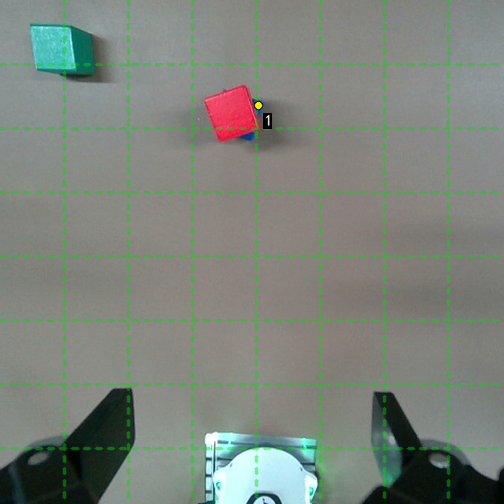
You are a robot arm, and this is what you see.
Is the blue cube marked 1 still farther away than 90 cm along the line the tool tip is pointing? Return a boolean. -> false
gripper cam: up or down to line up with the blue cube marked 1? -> up
